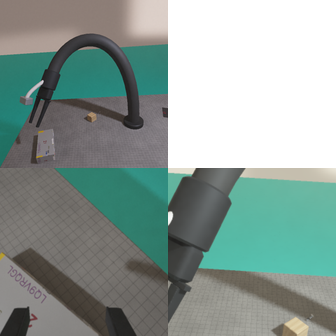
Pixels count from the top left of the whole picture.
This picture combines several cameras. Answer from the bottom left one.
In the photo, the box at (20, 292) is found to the left of the gripper.
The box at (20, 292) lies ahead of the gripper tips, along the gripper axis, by 6.7cm.
